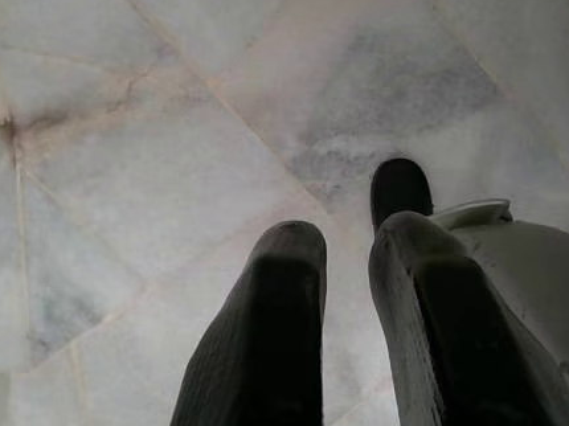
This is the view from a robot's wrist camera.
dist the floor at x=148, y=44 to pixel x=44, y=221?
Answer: The segment joining the floor at x=148, y=44 and pixel x=44, y=221 has a length of 26.9 centimetres.
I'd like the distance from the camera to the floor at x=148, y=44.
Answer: Along the camera's viewing axis, the floor at x=148, y=44 is 67.5 centimetres out.
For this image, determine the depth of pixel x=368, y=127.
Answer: From the lens, pixel x=368, y=127 is about 65.4 centimetres away.
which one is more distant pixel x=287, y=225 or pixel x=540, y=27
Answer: Depth comparison of pixel x=287, y=225 and pixel x=540, y=27: the farther is pixel x=540, y=27.
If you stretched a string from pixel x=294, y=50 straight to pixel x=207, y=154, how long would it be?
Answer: Measured in 3D, the distance from pixel x=294, y=50 to pixel x=207, y=154 is 16.7 centimetres.
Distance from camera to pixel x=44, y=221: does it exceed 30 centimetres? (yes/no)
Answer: yes
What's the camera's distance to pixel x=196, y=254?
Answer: From where the picture was taken, pixel x=196, y=254 is about 69.7 centimetres away.
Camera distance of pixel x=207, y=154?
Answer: The picture puts pixel x=207, y=154 at a depth of 68.0 centimetres.
